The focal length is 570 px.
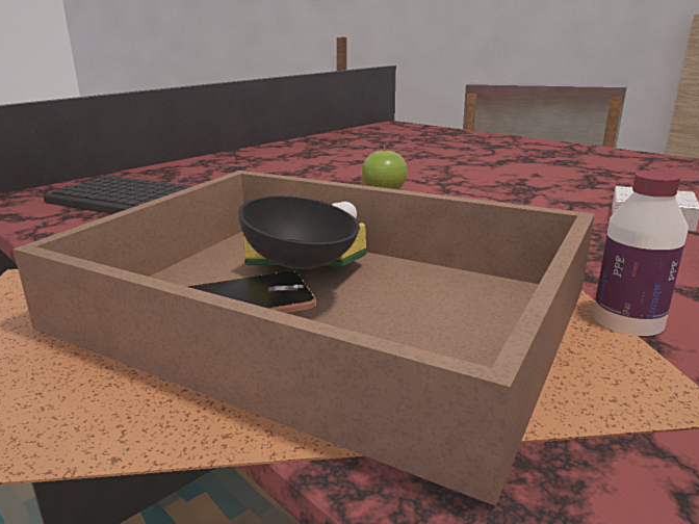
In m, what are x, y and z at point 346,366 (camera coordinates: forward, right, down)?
(0.322, -0.002, 0.059)

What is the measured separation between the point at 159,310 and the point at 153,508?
1097mm

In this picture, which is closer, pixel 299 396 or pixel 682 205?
pixel 299 396

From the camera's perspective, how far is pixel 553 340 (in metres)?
0.41

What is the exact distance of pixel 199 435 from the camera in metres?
0.35

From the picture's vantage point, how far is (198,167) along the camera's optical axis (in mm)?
1048

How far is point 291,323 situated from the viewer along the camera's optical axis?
1.098 feet

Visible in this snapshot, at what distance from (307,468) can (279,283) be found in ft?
0.77

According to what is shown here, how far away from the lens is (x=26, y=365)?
0.43 meters

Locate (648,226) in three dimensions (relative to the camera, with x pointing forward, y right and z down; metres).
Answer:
(0.442, 0.223, -0.027)

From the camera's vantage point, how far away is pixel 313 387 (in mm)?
341

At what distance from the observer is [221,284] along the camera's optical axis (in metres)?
0.54

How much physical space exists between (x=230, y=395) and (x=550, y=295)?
21.9 centimetres

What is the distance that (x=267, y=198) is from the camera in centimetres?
52.1

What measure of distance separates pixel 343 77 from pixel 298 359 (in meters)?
1.14

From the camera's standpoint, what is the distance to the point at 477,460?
0.989 ft

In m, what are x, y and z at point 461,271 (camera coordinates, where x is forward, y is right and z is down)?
(0.584, 0.112, 0.010)

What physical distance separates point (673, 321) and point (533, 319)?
0.23 metres

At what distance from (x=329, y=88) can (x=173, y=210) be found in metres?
0.84
